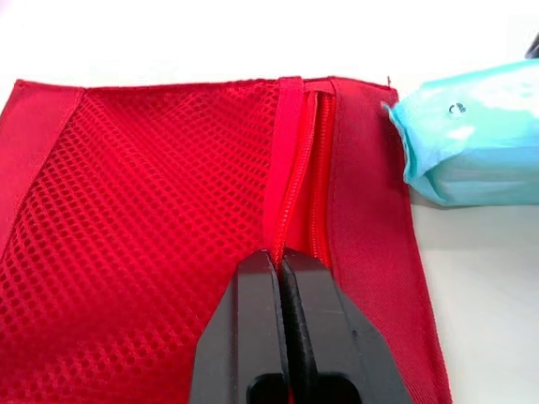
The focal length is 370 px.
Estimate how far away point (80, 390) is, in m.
0.10
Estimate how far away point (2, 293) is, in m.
0.12
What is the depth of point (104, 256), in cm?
12.4
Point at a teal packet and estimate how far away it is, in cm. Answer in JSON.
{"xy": [469, 126], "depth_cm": 12.1}
